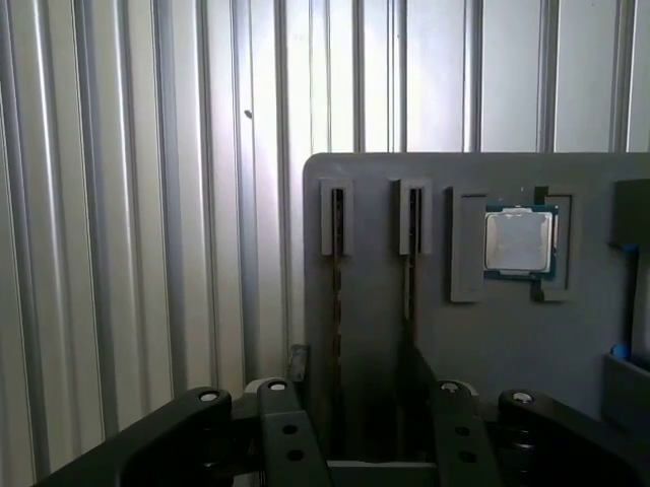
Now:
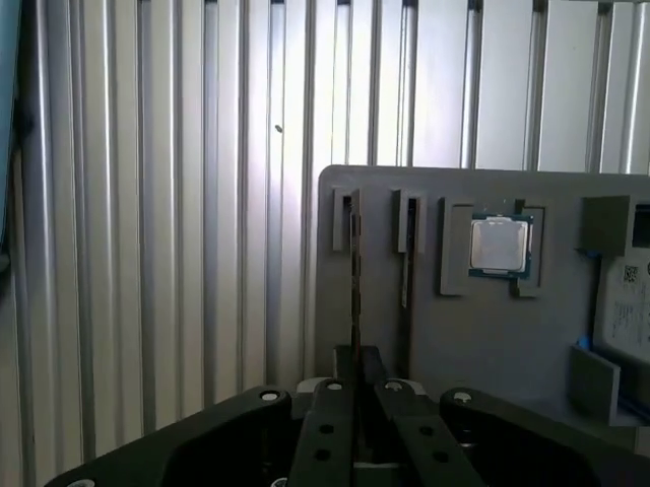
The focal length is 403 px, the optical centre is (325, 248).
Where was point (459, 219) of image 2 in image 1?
[470, 212]
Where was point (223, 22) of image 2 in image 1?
out of view
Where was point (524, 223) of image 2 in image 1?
[548, 214]
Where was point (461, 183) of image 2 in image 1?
[470, 169]
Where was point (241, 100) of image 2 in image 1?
[202, 83]
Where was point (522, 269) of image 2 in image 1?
[547, 269]
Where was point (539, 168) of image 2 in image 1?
[558, 149]
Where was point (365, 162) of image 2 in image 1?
[351, 149]
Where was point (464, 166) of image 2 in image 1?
[470, 150]
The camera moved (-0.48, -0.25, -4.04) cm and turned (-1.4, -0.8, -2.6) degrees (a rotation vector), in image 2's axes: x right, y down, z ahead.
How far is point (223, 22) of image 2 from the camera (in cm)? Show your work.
Match in image 1: out of view, so can't triangulate
Estimated depth ≈ 23.9 cm
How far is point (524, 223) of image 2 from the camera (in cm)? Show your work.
Match in image 1: (548, 214)
Lens distortion: small
Corrected for the turn = (548, 214) rotated by (1.4, 0.8, 2.6) degrees = (557, 214)
Disparity in x = 557 − 524 = 33 px
Pixels from centre = 557 − 325 = 232 px
Depth = (focal length × move right − pixels from centre × move ahead) / disparity = (403 × (-0.48) − 232 × (-4.04)) / 33 = (-193.44 − (-937.28)) / 33 = 743.84 / 33 = 22.5 cm
